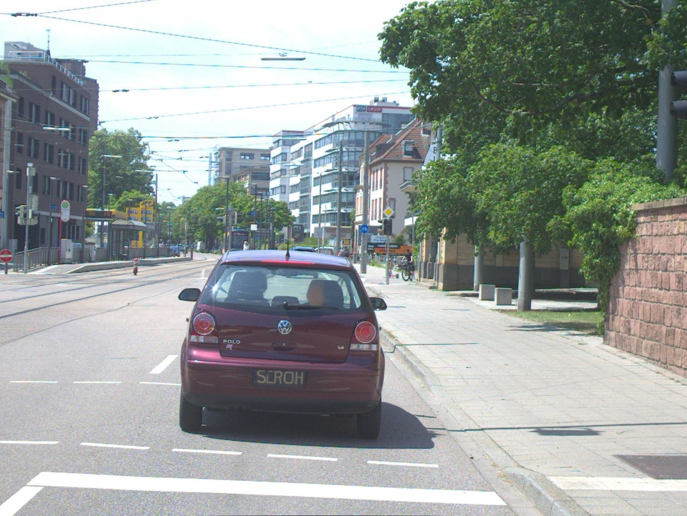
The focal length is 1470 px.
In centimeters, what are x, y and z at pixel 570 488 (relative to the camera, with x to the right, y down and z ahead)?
(141, 142, 914)

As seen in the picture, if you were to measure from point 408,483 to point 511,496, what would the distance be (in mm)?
713

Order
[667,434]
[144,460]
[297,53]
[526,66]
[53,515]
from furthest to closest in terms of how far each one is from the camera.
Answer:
[297,53]
[526,66]
[667,434]
[144,460]
[53,515]

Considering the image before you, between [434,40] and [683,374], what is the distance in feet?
34.4

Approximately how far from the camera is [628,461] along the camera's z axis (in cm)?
1055

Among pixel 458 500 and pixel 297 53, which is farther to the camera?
pixel 297 53

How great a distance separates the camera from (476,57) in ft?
80.6

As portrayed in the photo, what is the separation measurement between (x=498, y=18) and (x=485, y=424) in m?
12.0

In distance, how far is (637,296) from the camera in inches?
809

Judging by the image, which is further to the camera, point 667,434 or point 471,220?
point 471,220

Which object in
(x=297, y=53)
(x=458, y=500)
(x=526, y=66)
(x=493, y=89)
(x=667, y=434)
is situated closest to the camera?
(x=458, y=500)

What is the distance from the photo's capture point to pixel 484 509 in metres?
8.91

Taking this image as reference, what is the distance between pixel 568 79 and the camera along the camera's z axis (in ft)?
96.9

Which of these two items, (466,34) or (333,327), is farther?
(466,34)

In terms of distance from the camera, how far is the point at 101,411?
12.7 m

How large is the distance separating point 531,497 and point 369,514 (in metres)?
1.38

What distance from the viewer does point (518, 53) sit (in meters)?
25.6

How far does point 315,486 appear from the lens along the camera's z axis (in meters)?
9.55

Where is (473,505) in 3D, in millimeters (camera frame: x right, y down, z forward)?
(796, 1500, 9031)

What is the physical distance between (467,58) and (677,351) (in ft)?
26.8

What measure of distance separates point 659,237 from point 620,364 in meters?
1.75

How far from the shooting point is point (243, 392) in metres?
10.9

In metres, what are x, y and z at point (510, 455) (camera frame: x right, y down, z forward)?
(1.28, 1.50, 11.34)
